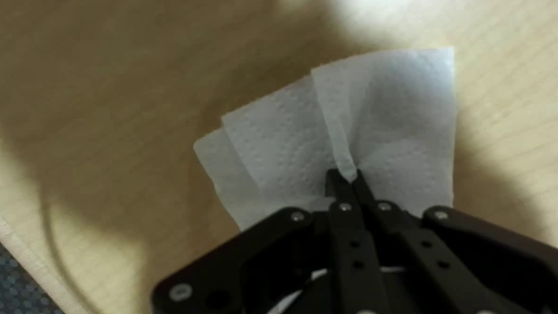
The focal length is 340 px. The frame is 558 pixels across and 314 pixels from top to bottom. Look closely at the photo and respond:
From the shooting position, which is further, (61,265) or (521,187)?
(61,265)

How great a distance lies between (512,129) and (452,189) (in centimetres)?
3.8

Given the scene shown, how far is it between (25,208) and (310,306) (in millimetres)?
183

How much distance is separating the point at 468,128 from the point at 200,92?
0.421ft

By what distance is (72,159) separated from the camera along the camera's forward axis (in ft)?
0.60

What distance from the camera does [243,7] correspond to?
0.16m

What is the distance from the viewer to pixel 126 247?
192 millimetres

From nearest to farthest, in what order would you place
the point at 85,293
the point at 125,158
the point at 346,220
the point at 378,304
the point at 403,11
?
the point at 378,304
the point at 346,220
the point at 403,11
the point at 125,158
the point at 85,293

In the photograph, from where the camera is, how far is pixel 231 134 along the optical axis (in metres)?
0.17

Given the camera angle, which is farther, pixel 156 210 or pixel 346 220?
pixel 156 210

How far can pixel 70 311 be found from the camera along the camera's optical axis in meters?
0.21

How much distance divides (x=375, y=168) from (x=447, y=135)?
37 millimetres

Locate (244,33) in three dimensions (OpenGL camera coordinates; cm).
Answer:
(-1.6, 5.7, -16.1)

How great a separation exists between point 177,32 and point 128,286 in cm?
14.2

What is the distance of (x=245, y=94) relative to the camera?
0.17 metres

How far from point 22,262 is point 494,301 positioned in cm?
23.7

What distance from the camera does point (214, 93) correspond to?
168 mm

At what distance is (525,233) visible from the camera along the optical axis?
16.9cm

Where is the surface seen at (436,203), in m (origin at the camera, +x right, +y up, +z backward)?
(0.077, -0.023, -0.168)

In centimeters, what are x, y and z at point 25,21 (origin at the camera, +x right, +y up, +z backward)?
(-12.1, 6.5, -16.8)

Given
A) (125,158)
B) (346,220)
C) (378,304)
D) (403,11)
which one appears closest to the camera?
(378,304)

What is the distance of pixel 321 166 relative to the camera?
0.556 ft

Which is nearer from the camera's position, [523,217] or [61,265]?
[523,217]
